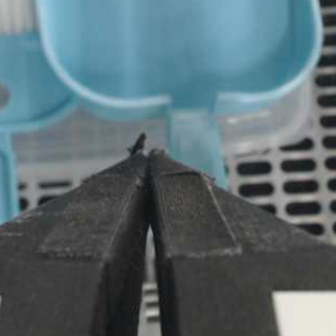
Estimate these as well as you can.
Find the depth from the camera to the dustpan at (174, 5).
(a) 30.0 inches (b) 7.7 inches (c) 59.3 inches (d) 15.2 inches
(d)
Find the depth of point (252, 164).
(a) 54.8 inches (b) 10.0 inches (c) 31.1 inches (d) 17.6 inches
(d)
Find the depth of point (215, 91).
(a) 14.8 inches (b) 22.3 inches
(a)
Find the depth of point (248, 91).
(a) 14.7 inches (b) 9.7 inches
(a)
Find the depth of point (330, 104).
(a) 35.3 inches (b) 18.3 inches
(b)
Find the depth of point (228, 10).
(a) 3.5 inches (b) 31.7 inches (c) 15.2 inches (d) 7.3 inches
(c)
